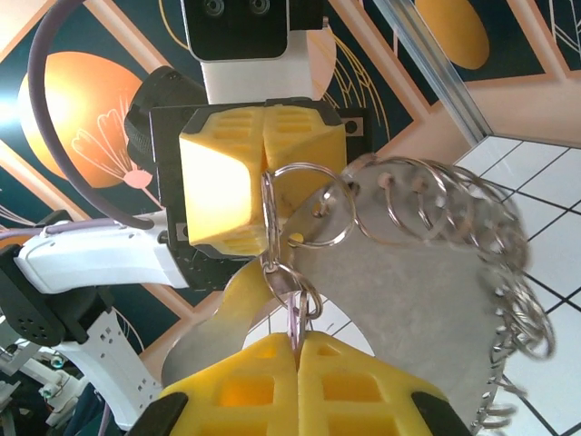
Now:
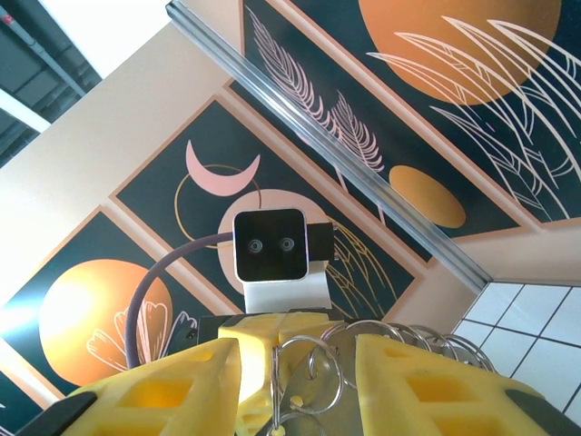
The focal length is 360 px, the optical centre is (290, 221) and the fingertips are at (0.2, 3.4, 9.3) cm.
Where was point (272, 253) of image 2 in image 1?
[239, 19]
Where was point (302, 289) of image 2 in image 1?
[279, 70]
